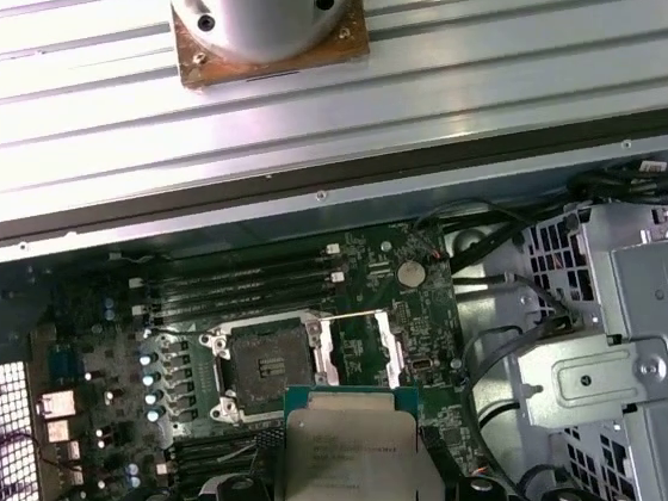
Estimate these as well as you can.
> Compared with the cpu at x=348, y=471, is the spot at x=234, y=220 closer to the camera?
No.
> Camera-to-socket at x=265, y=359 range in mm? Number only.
349
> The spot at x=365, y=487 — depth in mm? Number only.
150
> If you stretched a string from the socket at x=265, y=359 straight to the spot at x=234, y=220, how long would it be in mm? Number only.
167
